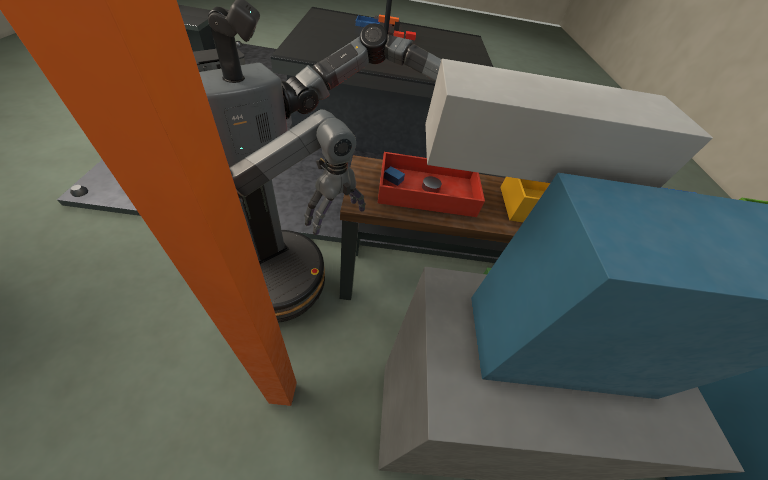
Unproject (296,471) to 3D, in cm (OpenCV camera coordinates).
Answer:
(-42.0, 111.2, 147.3)

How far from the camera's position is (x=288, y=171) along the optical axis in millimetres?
2774

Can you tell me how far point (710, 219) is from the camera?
0.57m

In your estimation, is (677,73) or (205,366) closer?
(205,366)

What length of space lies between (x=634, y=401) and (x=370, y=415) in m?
1.23

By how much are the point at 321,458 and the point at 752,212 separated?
5.860 feet

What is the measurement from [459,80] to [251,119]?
2.544ft

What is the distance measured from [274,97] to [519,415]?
1228 mm

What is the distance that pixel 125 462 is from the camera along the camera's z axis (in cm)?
141.5

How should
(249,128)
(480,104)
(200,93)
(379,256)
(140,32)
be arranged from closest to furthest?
(140,32) < (200,93) < (480,104) < (249,128) < (379,256)

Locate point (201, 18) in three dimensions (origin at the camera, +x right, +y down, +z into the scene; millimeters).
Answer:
(-2150, -2609, 3613)

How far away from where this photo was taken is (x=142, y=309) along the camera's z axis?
6.148ft

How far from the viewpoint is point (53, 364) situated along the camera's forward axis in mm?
1629

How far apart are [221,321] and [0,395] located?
166.2 centimetres

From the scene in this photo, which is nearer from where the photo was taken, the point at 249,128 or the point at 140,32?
the point at 140,32

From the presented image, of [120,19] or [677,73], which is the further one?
[677,73]

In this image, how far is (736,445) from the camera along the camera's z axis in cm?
137.0

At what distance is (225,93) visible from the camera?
0.96 m

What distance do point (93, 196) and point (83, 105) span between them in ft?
8.65

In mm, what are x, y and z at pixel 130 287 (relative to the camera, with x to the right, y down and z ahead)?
(-1615, 303, 1954)

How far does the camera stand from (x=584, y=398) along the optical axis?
32.49 inches

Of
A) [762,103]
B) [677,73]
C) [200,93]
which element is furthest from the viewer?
[677,73]

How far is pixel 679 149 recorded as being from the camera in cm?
58.4
